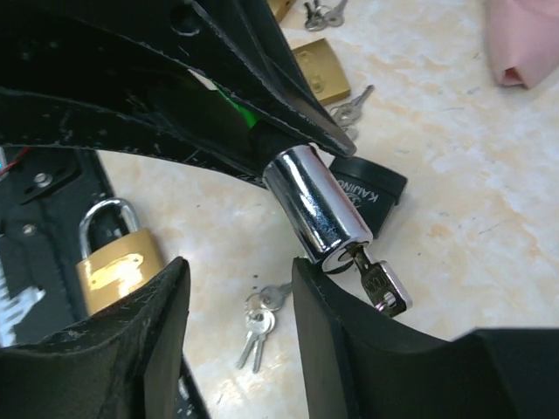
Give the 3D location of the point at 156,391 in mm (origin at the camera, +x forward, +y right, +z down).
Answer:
(88, -29, 44)

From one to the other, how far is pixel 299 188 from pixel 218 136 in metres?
0.037

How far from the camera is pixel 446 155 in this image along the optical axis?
30.5 cm

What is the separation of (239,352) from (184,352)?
1.66 inches

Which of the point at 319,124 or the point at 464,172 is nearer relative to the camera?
the point at 319,124

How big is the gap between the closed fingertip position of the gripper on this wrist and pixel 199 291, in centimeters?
15.8

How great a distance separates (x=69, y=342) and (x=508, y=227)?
29.1 cm

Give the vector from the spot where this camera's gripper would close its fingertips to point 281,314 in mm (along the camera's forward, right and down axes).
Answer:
(128, 15, 55)

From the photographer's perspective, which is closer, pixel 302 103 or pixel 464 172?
pixel 302 103

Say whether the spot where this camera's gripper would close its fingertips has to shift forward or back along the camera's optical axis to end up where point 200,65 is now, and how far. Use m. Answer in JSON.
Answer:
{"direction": "back", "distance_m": 0.039}

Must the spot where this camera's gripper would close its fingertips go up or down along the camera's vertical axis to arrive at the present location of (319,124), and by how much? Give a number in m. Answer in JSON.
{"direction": "up", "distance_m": 0.052}

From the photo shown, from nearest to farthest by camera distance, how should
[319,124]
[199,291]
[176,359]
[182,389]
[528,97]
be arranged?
[176,359], [319,124], [182,389], [199,291], [528,97]

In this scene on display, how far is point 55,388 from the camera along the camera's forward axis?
46 mm

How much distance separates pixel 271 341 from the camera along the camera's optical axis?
0.270 meters

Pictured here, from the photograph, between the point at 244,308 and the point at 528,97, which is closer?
the point at 244,308

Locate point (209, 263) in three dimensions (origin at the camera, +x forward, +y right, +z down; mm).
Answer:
(300, -57, 43)

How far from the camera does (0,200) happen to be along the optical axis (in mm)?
352

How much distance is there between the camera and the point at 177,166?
0.343 metres

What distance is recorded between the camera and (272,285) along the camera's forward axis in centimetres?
28.5

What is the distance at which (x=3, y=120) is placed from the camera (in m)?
0.094

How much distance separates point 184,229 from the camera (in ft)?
1.036

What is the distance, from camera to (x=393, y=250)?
282 mm

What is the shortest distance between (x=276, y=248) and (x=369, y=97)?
0.159 m

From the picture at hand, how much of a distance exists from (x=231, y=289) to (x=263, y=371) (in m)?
0.064

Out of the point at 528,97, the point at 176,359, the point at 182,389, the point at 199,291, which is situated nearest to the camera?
the point at 176,359

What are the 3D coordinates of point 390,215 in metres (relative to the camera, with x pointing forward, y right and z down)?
(0.293, 0.084, 0.004)

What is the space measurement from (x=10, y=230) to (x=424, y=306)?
36.2 cm
